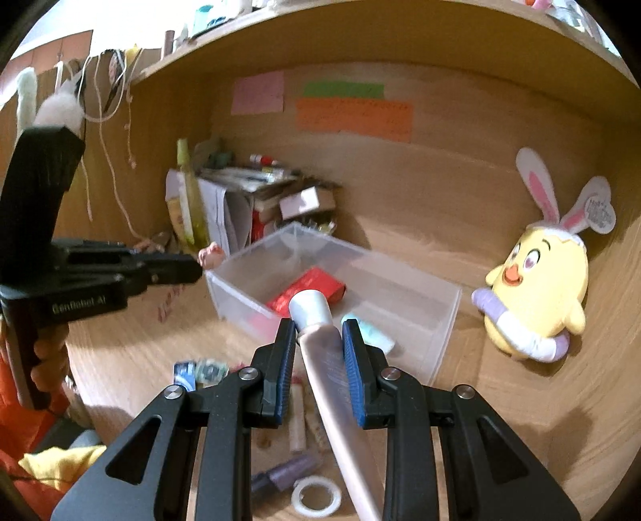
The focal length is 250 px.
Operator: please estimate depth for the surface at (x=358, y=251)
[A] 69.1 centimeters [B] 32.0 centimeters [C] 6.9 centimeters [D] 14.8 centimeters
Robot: B
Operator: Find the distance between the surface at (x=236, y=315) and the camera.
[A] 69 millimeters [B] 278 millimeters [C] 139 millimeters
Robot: B
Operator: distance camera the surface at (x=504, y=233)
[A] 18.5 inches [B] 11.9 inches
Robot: B
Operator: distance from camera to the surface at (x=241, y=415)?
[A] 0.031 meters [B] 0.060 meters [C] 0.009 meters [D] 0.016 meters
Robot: B
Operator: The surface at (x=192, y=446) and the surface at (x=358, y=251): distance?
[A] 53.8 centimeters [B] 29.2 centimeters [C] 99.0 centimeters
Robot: B
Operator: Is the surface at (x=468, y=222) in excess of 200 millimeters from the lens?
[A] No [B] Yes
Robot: B
